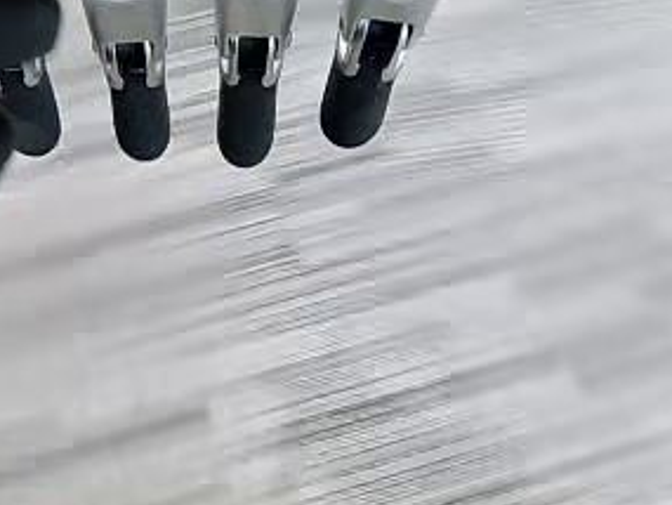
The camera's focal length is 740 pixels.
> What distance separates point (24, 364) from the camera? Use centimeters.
about 68.4cm
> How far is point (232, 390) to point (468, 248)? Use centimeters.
about 27.3cm
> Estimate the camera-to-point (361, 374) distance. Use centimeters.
about 70.8cm
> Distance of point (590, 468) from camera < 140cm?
yes
